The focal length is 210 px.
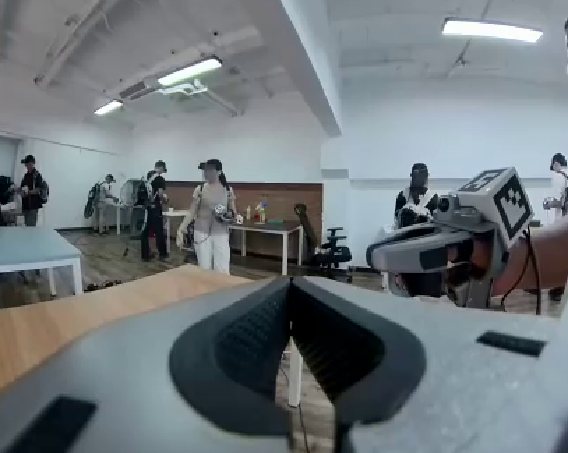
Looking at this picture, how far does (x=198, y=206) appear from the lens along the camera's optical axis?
81.07 inches

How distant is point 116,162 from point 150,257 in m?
3.512

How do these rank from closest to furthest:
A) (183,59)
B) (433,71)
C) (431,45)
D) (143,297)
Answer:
(143,297) < (431,45) < (433,71) < (183,59)

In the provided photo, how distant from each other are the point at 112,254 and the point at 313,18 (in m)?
4.550

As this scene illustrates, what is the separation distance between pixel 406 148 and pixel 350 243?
171.1 cm

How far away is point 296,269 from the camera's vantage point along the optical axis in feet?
11.187

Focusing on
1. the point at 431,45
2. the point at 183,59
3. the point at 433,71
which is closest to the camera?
the point at 431,45

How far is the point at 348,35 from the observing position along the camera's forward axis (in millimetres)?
1927

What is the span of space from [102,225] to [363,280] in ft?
19.271

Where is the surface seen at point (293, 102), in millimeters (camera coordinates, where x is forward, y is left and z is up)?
(3292, -176, 2194)

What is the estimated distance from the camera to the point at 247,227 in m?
3.078

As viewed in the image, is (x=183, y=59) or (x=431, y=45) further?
(x=183, y=59)

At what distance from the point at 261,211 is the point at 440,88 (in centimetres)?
348.5

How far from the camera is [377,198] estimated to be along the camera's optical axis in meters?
3.063

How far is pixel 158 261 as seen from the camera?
3.334 m

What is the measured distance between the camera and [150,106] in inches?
149.41

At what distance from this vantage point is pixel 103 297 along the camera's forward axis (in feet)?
2.492

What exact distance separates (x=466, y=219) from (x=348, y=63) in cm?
338.1

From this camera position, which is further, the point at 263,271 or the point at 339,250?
the point at 263,271

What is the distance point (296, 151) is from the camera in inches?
134.53

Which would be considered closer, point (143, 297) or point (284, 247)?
point (143, 297)

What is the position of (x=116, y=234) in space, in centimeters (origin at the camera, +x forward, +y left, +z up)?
(449.3, 409.6, -39.5)

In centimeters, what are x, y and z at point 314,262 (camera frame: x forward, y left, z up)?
(283.2, -40.4, -48.7)
